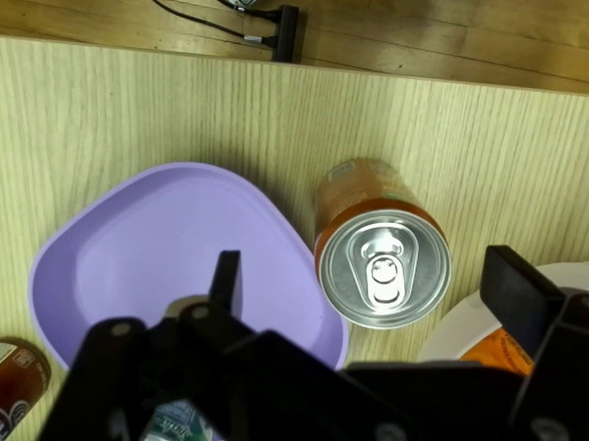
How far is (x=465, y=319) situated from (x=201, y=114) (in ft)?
0.623

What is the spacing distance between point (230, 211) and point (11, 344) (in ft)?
0.630

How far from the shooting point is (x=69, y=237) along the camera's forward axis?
279mm

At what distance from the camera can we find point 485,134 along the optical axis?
10.61 inches

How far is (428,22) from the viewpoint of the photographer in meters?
0.914

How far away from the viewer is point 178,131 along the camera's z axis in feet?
0.906

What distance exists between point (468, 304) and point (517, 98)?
4.79 inches

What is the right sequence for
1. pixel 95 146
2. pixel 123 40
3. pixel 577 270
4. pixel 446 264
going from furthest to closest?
pixel 123 40 → pixel 95 146 → pixel 577 270 → pixel 446 264

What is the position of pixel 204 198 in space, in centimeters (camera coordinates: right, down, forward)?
(-5.9, -1.4, 28.7)

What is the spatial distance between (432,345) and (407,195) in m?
0.096

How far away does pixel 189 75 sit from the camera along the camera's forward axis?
26.6 centimetres

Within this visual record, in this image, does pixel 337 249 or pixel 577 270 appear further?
pixel 577 270

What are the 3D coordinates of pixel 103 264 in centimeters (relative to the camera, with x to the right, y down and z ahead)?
(-13.2, 3.0, 30.5)

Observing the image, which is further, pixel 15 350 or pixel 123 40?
pixel 123 40

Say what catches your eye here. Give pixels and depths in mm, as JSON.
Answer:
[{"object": "orange can", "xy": [384, 270], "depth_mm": 187}]

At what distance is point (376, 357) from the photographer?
12.63 inches

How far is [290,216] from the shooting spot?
11.43 inches

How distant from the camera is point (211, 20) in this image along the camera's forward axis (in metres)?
0.945
